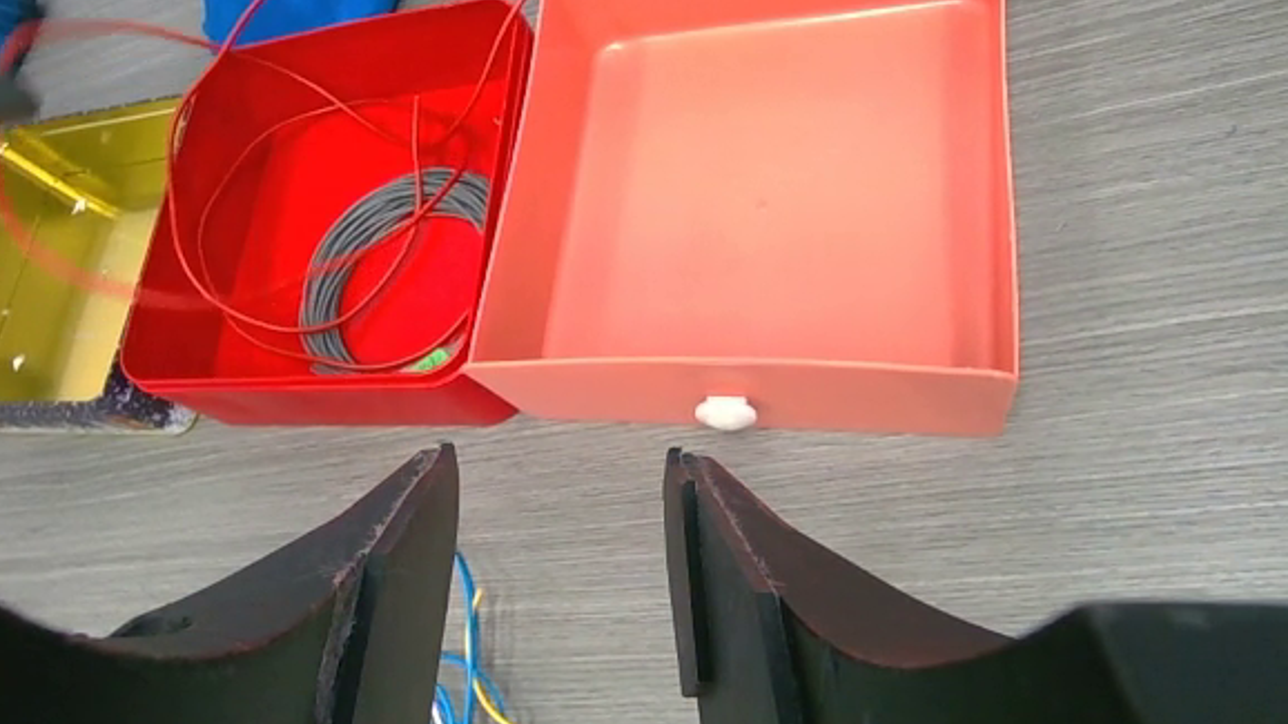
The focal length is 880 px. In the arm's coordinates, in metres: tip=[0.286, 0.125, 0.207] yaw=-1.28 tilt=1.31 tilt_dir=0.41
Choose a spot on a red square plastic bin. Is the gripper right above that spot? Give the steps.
Red square plastic bin: pixel (756, 212)
Where the gripper would land: (774, 621)
Gap right in the image ≈ 0.007 m (as if seen from straight overhead; perspective puts the point's pixel left of the landing spot)
Gap up in the image ≈ 0.166 m
Image right, in the arm's axes = (cos(yaw), sin(yaw)) = (cos(-1.28), sin(-1.28)) = (0.287, -0.958)
Image up, in the arm's axes = (-sin(yaw), cos(yaw)) = (0.958, 0.287)
Move = gap right * image right + gap up * image up = 0.007 * (0.287, -0.958) + 0.166 * (0.958, 0.287) = (0.161, 0.041) m
New position = tip + move = (0.286, 0.125) + (0.161, 0.041) = (0.447, 0.166) m
Length of the move = sqrt(0.161^2 + 0.041^2) = 0.166 m
Lined up (within 0.02 m)? 0.166 >= 0.02, so no
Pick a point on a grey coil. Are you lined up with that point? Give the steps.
Grey coil: pixel (388, 206)
Where the gripper would land: (774, 621)
Gap right in the image ≈ -0.171 m
Gap up in the image ≈ 0.206 m
Image right, in the arm's axes = (cos(yaw), sin(yaw)) = (cos(-1.28), sin(-1.28)) = (0.287, -0.958)
Image up, in the arm's axes = (-sin(yaw), cos(yaw)) = (0.958, 0.287)
Move = gap right * image right + gap up * image up = -0.171 * (0.287, -0.958) + 0.206 * (0.958, 0.287) = (0.148, 0.223) m
New position = tip + move = (0.286, 0.125) + (0.148, 0.223) = (0.434, 0.348) m
Length of the move = sqrt(0.148^2 + 0.223^2) = 0.268 m
Lined up (within 0.02 m)? 0.268 >= 0.02, so no
